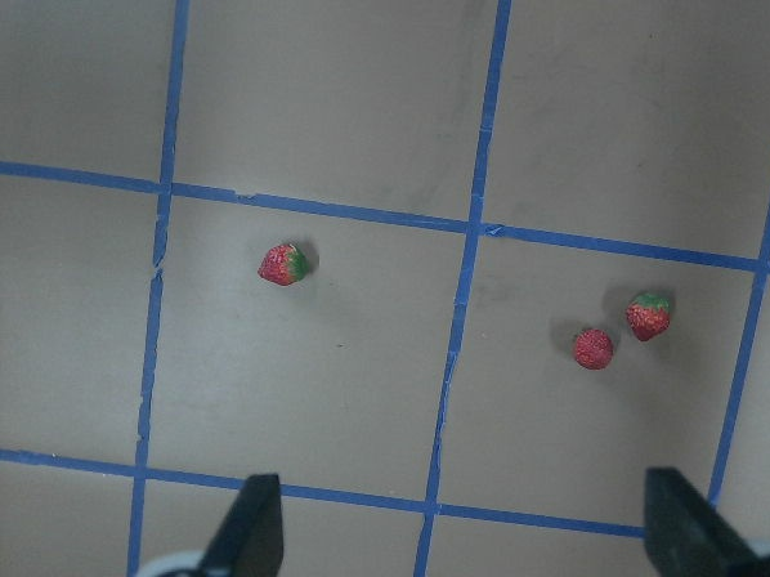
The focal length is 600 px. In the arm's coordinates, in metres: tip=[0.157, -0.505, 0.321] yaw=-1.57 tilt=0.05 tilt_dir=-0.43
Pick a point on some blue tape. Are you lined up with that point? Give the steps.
Blue tape: pixel (138, 531)
Spot straight below the gripper: (425, 316)
Error right in the picture ~ -0.243 m
Error up in the picture ~ -0.176 m
Picture right, in the arm's axes = (cos(yaw), sin(yaw)) = (cos(-1.57), sin(-1.57)) = (0.001, -1.000)
Picture up, in the arm's axes = (-sin(yaw), cos(yaw)) = (1.000, 0.001)
Move = error right * picture right + error up * picture up = -0.243 * (0.001, -1.000) + (-0.176) * (1.000, 0.001) = (-0.176, 0.243) m
New position = tip + move = (0.157, -0.505) + (-0.176, 0.243) = (-0.019, -0.262) m
Length of the move = sqrt((-0.176)**2 + 0.243**2) = 0.300 m
Lined up (within 0.02 m)? 0.300 >= 0.02, so no
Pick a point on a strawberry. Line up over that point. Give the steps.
Strawberry: pixel (648, 312)
Spot straight below the gripper: (425, 316)
Error right in the picture ~ 0.169 m
Error up in the picture ~ 0.004 m
Picture right, in the arm's axes = (cos(yaw), sin(yaw)) = (cos(-1.57), sin(-1.57)) = (0.001, -1.000)
Picture up, in the arm's axes = (-sin(yaw), cos(yaw)) = (1.000, 0.001)
Move = error right * picture right + error up * picture up = 0.169 * (0.001, -1.000) + 0.004 * (1.000, 0.001) = (0.004, -0.169) m
New position = tip + move = (0.157, -0.505) + (0.004, -0.169) = (0.161, -0.674) m
Length of the move = sqrt(0.004**2 + (-0.169)**2) = 0.169 m
Lined up to begin with (within 0.02 m)? 0.169 >= 0.02, so no
